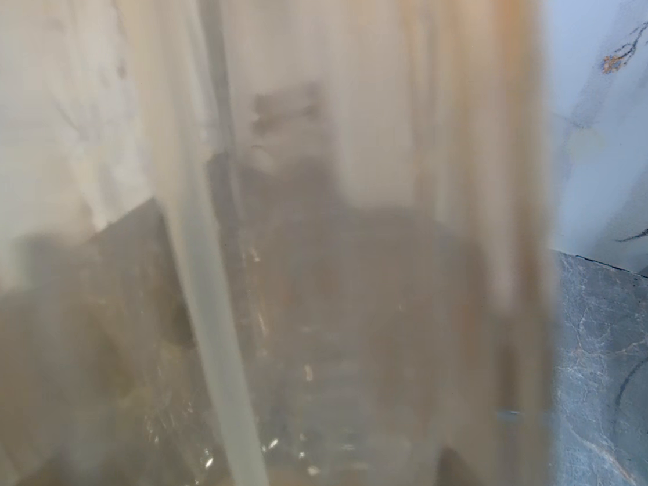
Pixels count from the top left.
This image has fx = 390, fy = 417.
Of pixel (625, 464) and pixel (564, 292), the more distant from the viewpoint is pixel (564, 292).
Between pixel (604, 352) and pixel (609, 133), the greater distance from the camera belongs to pixel (609, 133).
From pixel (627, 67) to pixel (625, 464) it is 40 centimetres.
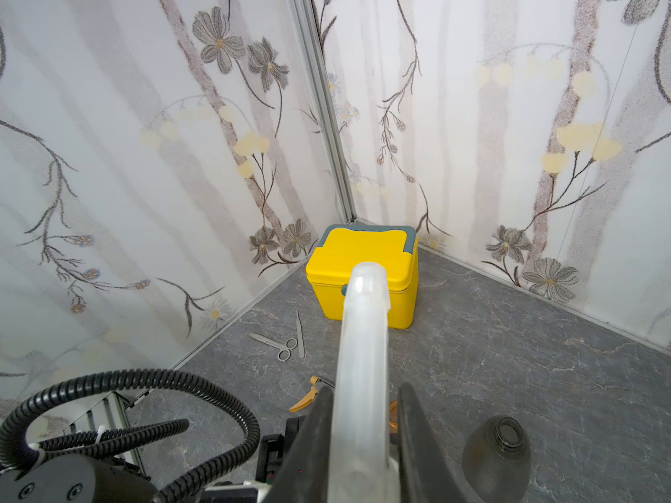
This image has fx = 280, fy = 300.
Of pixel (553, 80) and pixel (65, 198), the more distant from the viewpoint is pixel (65, 198).
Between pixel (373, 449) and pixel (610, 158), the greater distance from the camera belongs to pixel (610, 158).
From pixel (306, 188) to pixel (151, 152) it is 37 centimetres.
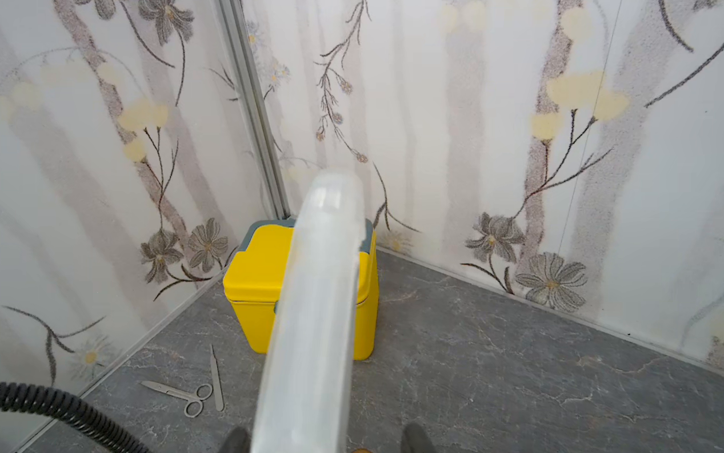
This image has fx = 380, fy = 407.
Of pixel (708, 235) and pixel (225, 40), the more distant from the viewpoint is pixel (225, 40).
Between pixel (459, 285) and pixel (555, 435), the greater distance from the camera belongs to pixel (459, 285).
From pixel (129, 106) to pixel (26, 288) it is 31 centimetres.
